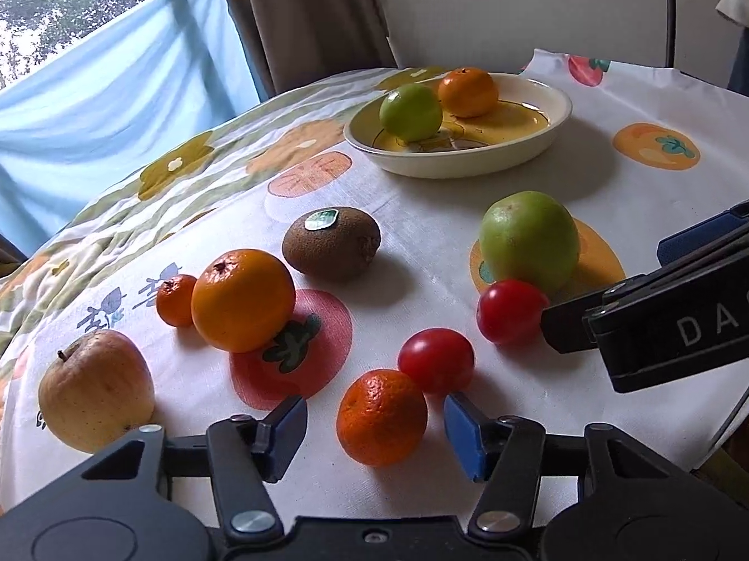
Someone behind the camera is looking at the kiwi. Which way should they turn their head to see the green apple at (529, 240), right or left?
Right.
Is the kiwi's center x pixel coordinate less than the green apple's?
Yes.
